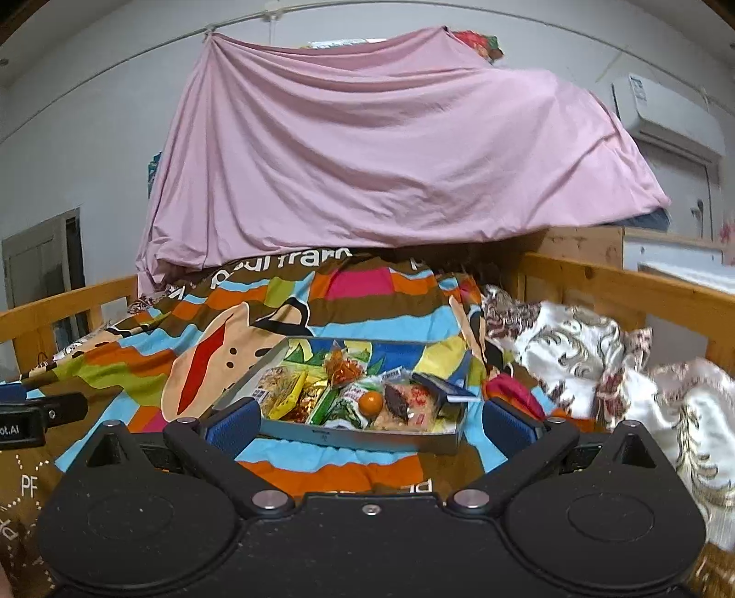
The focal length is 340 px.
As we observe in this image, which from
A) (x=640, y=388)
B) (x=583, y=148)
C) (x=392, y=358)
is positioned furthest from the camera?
(x=583, y=148)

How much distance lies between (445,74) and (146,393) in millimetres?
1001

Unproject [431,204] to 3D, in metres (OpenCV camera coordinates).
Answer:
(0.142, -0.267, 0.783)

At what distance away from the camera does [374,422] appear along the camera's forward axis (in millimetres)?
417

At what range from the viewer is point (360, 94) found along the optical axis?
816 mm

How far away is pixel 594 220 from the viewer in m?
0.65

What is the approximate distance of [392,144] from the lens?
0.80 meters

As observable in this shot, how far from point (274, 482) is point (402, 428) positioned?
0.530 feet

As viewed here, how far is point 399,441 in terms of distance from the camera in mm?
373

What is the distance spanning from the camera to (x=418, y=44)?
985mm

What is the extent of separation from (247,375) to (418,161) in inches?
24.51

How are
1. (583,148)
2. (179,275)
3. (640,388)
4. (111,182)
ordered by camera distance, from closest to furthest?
(640,388)
(583,148)
(179,275)
(111,182)

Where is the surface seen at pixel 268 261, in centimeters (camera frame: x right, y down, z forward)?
(-26.3, -14.2, 83.8)

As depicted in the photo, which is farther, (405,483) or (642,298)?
(642,298)

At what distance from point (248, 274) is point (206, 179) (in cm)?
48.0

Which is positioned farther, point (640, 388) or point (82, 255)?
point (82, 255)

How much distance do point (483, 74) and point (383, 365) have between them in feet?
2.55

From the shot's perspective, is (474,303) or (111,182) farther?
(111,182)

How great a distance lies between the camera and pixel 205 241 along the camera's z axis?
972 millimetres

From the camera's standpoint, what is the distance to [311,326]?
69.9cm

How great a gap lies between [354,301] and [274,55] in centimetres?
96.6

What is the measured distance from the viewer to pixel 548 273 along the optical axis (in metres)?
0.67

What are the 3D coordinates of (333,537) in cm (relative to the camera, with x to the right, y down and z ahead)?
(-0.6, 3.5, 4.7)
